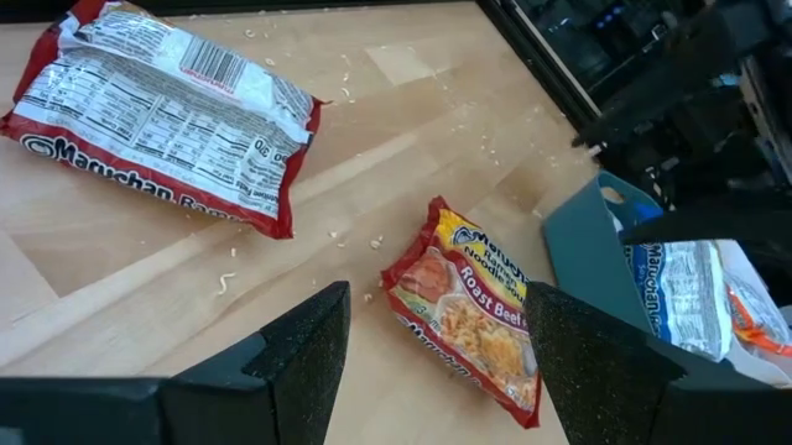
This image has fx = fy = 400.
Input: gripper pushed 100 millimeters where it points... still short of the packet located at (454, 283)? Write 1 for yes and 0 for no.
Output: 1
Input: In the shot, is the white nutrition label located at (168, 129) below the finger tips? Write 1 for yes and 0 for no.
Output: 0
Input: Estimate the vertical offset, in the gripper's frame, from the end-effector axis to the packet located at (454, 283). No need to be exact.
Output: down: 8 centimeters
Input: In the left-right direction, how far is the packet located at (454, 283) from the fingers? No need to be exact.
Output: right: 3 centimeters
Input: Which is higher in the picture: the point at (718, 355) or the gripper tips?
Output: the gripper tips
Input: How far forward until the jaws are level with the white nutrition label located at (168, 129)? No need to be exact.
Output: approximately 12 centimeters
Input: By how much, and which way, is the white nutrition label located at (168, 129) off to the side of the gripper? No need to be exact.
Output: left: 13 centimeters
